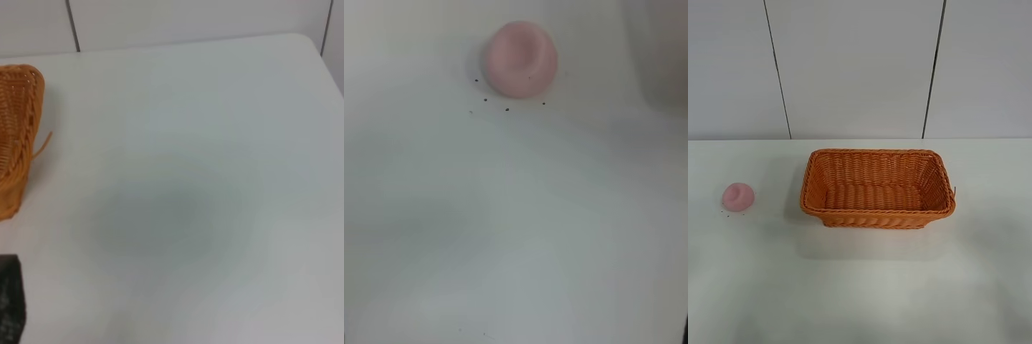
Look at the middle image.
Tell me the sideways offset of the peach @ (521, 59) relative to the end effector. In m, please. Probably 0.018 meters right.
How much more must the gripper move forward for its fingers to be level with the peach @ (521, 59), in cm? It's 24.6 centimeters.
